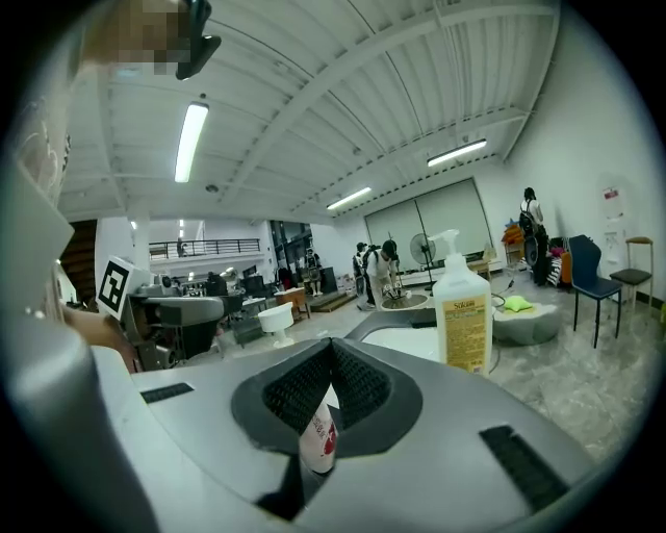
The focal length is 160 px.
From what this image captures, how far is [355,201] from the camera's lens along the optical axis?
4.83m

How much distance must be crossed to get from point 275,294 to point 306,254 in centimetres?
206.8

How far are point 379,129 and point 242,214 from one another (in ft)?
10.92

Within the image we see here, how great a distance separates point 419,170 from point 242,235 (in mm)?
5877

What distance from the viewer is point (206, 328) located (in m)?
0.17

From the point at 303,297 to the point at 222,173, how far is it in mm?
3193

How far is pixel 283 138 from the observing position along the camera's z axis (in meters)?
1.86

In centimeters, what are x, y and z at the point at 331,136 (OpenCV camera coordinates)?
(-1.1, -193.3, 202.3)

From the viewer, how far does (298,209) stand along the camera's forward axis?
4.42 m

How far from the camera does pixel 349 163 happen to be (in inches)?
110.97

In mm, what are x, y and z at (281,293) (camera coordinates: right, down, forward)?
(-1225, 719, 3667)

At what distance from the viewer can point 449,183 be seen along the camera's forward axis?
3.51m

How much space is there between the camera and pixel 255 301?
3.00 metres

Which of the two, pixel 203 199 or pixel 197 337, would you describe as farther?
pixel 203 199

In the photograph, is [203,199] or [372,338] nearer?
[372,338]

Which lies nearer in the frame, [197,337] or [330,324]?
[197,337]

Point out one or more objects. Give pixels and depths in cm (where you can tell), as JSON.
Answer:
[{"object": "pink bottle", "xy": [318, 442]}, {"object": "larger bottle", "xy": [462, 311], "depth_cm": 20.5}]

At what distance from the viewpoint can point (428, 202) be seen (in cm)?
400.8
